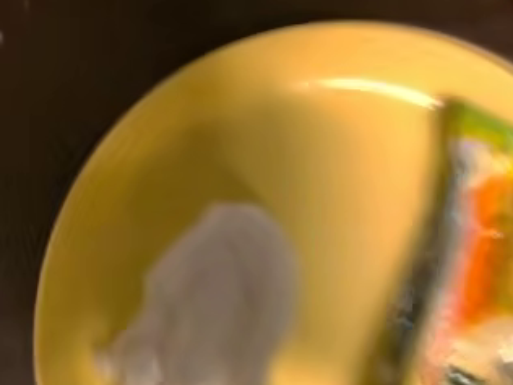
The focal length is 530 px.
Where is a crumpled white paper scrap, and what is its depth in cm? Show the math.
Location: (203, 356)
Endpoints: (107, 368), (265, 383)
Apparent size = √((265 - 107)² + (383 - 368)²) = 159 px
Actual size ≈ 4.5 cm
Depth = focal length × actual size / apparent size = 530 × 4.5 / 159 = 15.0 cm
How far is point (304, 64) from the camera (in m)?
0.165
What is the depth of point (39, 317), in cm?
14.2
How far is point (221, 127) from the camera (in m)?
0.166
